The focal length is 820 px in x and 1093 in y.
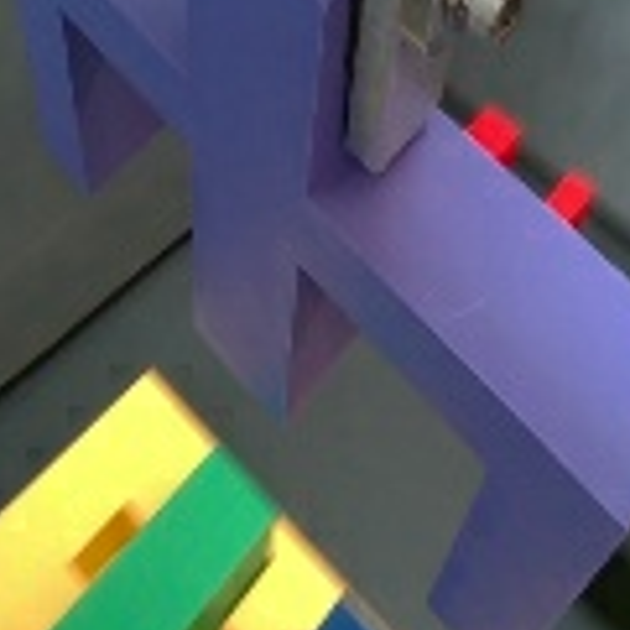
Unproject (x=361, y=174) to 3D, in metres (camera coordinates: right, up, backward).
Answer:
(0.008, 0.019, -0.144)

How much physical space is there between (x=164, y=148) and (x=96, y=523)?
0.218 meters

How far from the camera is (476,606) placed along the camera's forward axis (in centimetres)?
17.3

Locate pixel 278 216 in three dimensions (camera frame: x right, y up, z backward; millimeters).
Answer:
(-7, 14, -149)

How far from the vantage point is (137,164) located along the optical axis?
0.514m

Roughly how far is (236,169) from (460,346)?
48mm

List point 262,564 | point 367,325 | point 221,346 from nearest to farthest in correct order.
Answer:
point 367,325 < point 221,346 < point 262,564

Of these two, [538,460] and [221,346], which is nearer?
[538,460]

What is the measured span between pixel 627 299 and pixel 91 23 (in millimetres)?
112

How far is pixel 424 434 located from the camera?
498mm

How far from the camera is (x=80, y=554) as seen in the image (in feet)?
1.193

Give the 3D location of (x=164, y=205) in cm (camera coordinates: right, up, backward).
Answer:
(-9.9, 5.4, -52.7)

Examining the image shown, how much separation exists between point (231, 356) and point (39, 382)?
30.8 cm

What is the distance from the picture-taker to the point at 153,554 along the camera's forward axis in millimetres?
338

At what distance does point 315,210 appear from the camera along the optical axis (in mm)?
141

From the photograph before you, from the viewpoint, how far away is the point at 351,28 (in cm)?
12.2

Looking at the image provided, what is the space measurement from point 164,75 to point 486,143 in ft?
1.582

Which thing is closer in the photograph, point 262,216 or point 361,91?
point 361,91

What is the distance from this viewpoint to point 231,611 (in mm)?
361

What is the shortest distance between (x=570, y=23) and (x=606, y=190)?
0.104 m

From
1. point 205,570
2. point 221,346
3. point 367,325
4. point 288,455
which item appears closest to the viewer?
point 367,325

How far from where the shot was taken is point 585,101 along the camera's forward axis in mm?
636

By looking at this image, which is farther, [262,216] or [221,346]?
[221,346]
